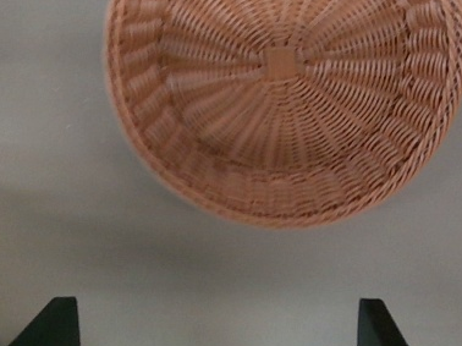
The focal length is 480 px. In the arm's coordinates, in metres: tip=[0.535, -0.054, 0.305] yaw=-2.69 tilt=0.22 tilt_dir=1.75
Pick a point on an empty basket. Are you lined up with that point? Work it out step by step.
Empty basket: at (285, 48)
Spot straight below the gripper: (260, 93)
Offset right in the picture ~ 0.022 m
Offset up in the picture ~ 0.041 m
Picture right, in the arm's axes = (cos(yaw), sin(yaw)) = (cos(-2.69), sin(-2.69)) = (-0.900, -0.436)
Picture up, in the arm's axes = (-sin(yaw), cos(yaw)) = (0.436, -0.900)
Move = offset right * picture right + offset up * picture up = 0.022 * (-0.900, -0.436) + 0.041 * (0.436, -0.900) = (-0.002, -0.046) m
New position = tip + move = (0.535, -0.054) + (-0.002, -0.046) = (0.533, -0.100) m
Distance to move = sqrt((-0.002)**2 + (-0.046)**2) = 0.046 m
Lined up (within 0.02 m)? 0.046 >= 0.02, so no
